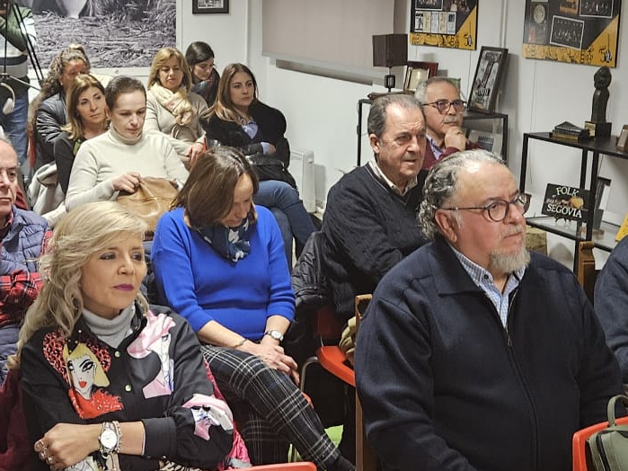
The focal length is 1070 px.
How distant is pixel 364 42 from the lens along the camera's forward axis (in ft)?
25.4

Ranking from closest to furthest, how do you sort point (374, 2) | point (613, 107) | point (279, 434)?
point (279, 434) < point (613, 107) < point (374, 2)

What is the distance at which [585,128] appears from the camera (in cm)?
566

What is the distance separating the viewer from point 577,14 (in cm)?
589

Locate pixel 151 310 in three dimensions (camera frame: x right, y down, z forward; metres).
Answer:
(-0.41, 0.19, 2.66)

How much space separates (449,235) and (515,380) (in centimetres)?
38

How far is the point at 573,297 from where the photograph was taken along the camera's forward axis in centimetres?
274

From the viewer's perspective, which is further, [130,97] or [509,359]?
[130,97]

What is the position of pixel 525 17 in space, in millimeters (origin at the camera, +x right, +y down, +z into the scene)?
(1218, -1272, 6310)

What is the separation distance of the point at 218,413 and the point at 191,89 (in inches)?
221

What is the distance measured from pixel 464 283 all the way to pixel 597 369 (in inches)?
16.3

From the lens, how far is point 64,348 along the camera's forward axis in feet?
7.94

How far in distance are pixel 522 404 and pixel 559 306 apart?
0.26 meters

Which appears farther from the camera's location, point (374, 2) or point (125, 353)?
point (374, 2)

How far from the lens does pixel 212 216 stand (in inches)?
136

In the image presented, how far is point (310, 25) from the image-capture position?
8457mm

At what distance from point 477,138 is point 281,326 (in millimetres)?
3211

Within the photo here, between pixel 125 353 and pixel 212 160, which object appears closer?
pixel 125 353

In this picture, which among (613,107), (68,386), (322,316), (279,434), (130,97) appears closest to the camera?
(68,386)

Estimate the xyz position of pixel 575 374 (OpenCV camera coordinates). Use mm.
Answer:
(628, 333, 2708)

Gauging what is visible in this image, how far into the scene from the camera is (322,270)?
148 inches

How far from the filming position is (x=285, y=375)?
3.23 meters

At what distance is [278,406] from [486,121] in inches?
149
